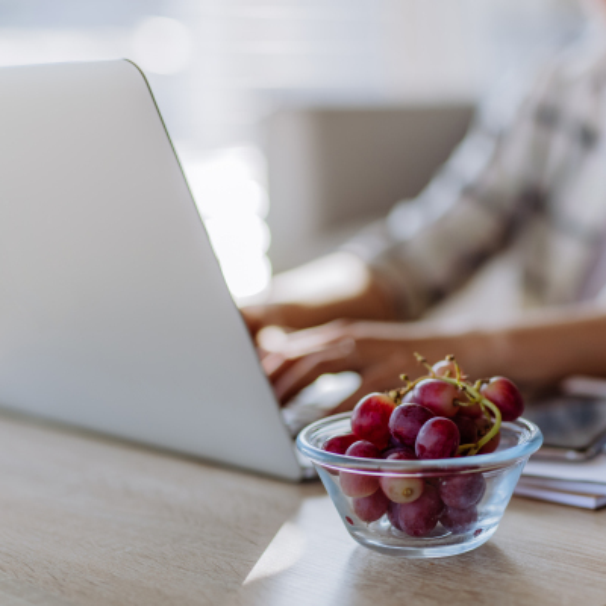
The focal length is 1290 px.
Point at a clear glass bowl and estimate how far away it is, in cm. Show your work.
Position in the image: (431, 485)
Edge pixels: (324, 485), (512, 491)
Apparent size = sqrt((512 - 324)^2 + (491 - 485)^2) = 188 px
Actual size: about 9.1 cm
Distance = focal length * actual size / apparent size = 1290 * 9.1 / 188 = 62.4 cm
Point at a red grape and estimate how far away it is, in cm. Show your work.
Position in the image: (435, 397)
Edge pixels: (408, 393), (459, 406)
Apparent size = sqrt((459 - 408)^2 + (406 - 393)^2) = 53 px
Actual size: about 2.6 cm
Distance = focal length * actual size / apparent size = 1290 * 2.6 / 53 = 63.3 cm
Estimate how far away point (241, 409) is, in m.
0.735
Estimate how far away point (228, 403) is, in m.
0.739
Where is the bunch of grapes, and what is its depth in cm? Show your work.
Position in the image: (426, 437)
Edge pixels: (359, 517), (493, 377)
Apparent size = sqrt((493 - 359)^2 + (517 - 377)^2) = 194 px
Actual size: about 9.3 cm
Distance = focal length * actual size / apparent size = 1290 * 9.3 / 194 = 61.8 cm
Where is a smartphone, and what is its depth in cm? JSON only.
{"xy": [577, 424], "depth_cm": 80.4}
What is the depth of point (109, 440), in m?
0.868
